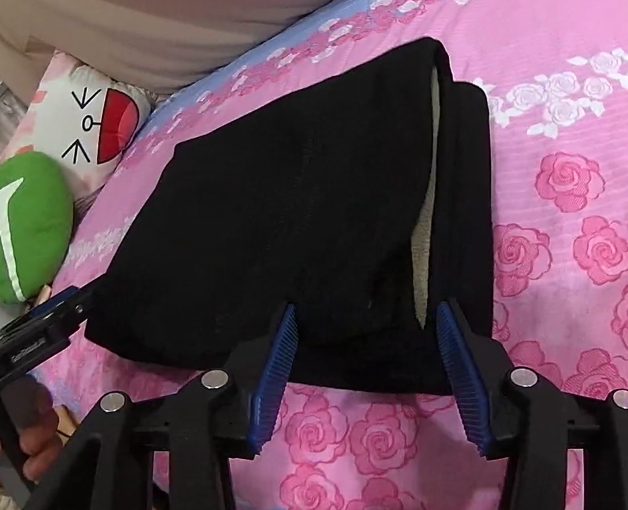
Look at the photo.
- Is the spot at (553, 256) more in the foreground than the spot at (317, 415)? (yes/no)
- yes
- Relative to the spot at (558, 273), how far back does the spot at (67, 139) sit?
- 563 mm
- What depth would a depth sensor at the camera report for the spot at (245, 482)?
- 157 mm
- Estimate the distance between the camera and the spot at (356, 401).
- 150 mm
